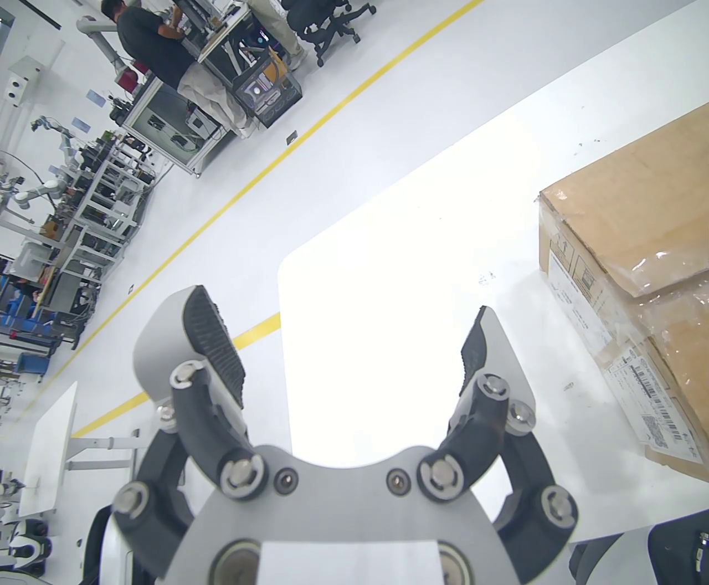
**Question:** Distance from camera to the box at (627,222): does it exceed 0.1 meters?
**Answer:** Yes

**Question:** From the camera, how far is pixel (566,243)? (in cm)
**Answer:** That's 21.1 centimeters.

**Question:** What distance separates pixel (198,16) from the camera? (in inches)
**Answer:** Depth: 78.0 inches.

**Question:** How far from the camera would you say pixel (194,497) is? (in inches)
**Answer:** Its depth is about 54.2 inches.

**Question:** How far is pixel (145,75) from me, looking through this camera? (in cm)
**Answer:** Pixel (145,75) sits about 244.7 centimeters away.

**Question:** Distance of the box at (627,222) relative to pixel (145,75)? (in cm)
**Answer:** approx 384.2 centimeters

